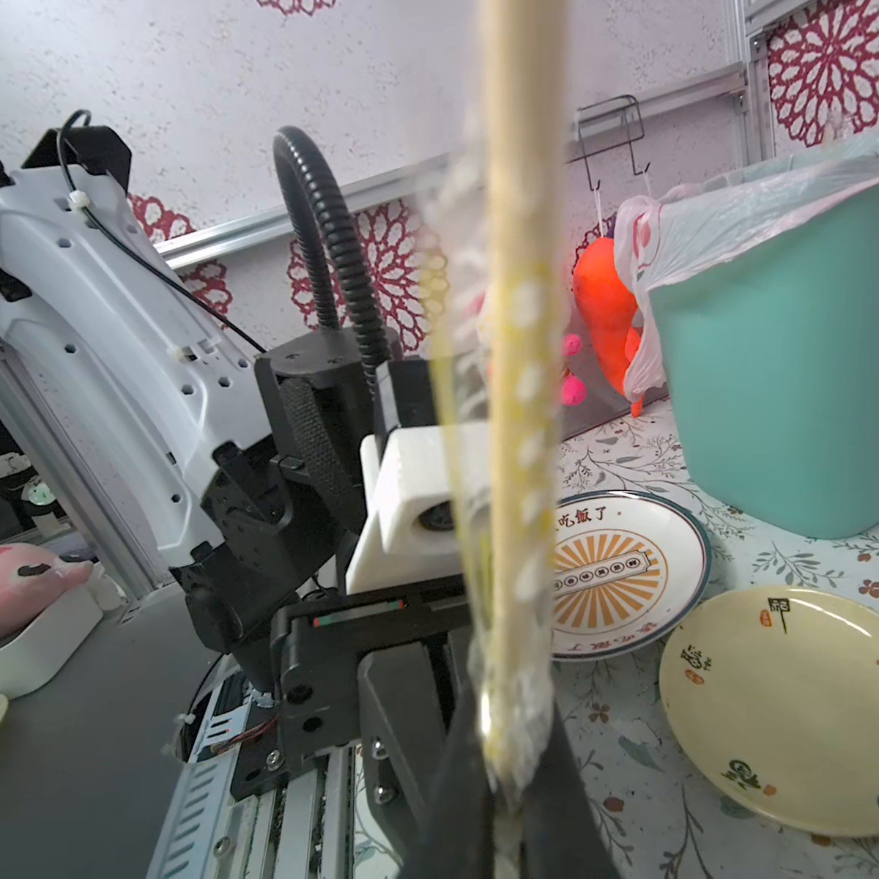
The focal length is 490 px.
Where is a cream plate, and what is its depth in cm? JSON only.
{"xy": [809, 700], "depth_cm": 29.3}
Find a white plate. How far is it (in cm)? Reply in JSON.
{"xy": [633, 554], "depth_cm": 44.6}
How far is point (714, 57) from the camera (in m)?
0.703
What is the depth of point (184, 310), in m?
0.298
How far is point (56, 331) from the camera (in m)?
0.323
